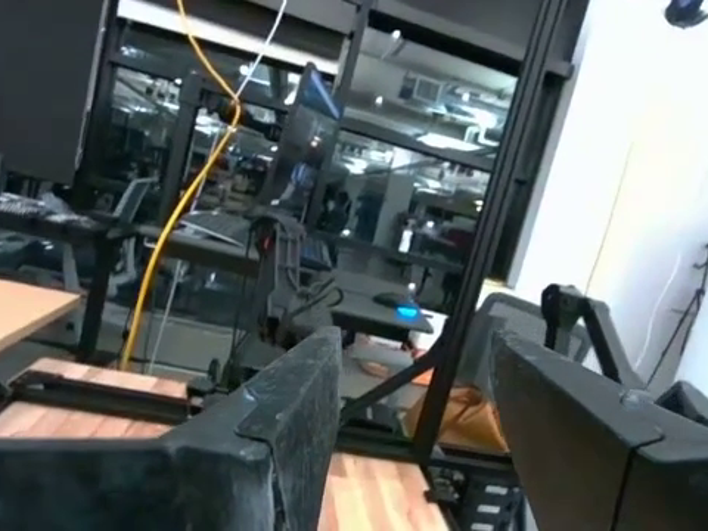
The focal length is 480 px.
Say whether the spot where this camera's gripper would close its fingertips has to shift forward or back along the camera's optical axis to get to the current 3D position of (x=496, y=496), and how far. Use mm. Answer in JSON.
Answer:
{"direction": "forward", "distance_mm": 859}

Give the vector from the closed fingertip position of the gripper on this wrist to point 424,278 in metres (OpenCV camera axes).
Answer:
(0.567, 0.084, 3.828)

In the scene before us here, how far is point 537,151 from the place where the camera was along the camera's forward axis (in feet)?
9.773

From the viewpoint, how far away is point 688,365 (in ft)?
10.245

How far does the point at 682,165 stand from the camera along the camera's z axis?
114.17 inches

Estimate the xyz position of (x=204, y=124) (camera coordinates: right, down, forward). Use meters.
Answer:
(-0.405, -0.381, 1.298)

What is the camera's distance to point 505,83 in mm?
3361

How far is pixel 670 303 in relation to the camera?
3.099m

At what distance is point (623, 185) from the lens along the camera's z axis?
2894mm

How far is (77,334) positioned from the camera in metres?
2.664

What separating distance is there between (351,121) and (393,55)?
57.9 centimetres

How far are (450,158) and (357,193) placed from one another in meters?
0.772

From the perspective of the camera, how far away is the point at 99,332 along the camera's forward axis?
265.2cm

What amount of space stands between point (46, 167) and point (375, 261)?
2373 mm

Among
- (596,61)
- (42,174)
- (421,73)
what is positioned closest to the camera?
(596,61)

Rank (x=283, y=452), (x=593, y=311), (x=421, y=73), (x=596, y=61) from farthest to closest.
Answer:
(x=421, y=73), (x=596, y=61), (x=593, y=311), (x=283, y=452)

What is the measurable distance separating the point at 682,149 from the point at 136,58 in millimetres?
3525

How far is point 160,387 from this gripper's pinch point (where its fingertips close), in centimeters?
98.5

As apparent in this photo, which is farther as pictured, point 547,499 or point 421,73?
point 421,73

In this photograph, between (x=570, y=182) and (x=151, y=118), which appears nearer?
(x=570, y=182)

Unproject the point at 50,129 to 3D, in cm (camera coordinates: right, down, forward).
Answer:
(-193.6, -87.1, 306.3)

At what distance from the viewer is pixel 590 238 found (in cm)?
294.7

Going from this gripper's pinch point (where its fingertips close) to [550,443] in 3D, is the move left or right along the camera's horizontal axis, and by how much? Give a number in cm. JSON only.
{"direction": "right", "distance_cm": 1.9}

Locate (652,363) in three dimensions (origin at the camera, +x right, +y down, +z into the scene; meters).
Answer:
(2.032, 0.668, 3.175)

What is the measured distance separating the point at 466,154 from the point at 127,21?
253.2cm

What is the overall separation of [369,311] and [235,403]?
4.015 feet

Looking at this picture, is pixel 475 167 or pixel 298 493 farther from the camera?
pixel 475 167
